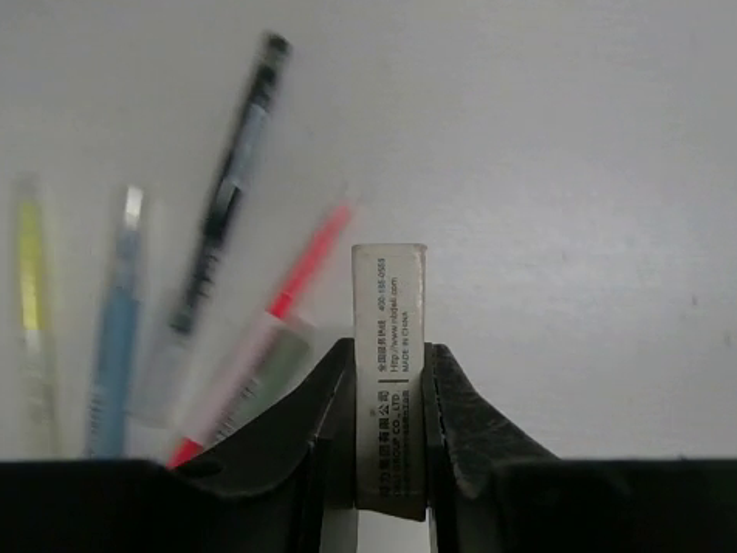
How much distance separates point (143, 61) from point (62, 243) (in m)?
0.073

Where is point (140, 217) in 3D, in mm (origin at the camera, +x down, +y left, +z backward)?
(-21, 80, -220)

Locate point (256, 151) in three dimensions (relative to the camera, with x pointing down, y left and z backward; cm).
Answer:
(-4.5, 4.0, -22.3)

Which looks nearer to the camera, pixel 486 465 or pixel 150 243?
pixel 486 465

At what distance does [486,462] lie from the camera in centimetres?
7.5

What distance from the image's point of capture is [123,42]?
23.1cm

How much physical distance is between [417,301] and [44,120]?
0.581 feet

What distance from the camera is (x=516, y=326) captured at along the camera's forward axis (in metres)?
0.211

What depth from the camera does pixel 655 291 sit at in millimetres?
212

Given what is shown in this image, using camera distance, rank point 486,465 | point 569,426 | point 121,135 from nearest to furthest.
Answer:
point 486,465
point 569,426
point 121,135

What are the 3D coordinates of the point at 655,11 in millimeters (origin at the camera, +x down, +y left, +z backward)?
(-104, -113, -229)

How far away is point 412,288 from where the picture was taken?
11.9 cm

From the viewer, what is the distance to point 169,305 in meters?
0.214

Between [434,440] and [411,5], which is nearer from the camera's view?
[434,440]

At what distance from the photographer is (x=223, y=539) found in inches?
1.89

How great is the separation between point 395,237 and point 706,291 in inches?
4.55

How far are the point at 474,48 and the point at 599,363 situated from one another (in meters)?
0.126

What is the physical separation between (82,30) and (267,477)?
0.219 meters

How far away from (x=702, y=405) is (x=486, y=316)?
0.274 ft

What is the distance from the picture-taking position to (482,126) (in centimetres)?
22.3

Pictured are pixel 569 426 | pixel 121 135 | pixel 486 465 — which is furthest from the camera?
pixel 121 135

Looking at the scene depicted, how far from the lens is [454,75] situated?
0.744 feet
